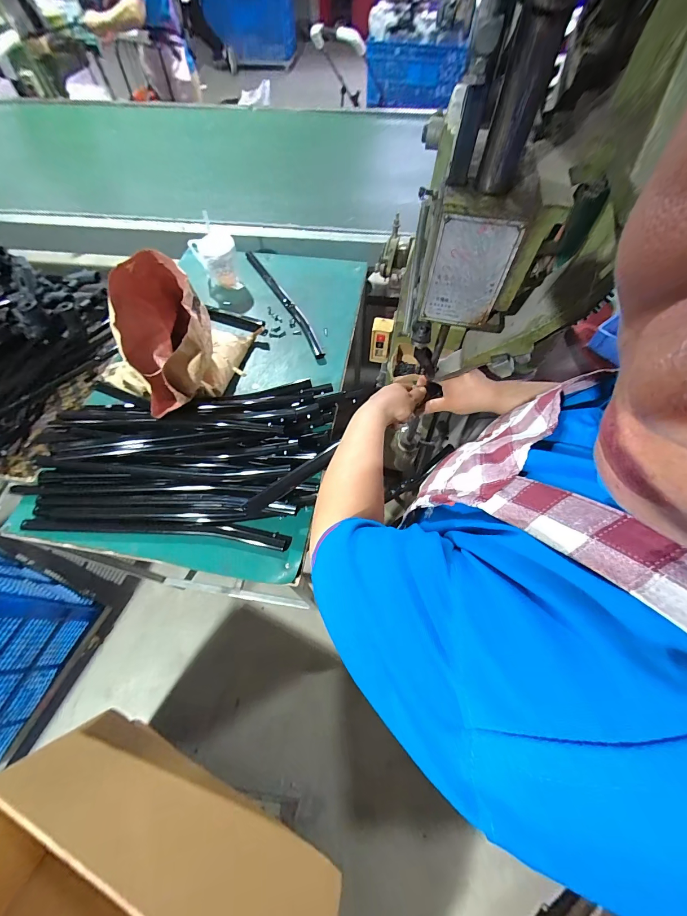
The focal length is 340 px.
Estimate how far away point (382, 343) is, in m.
0.866
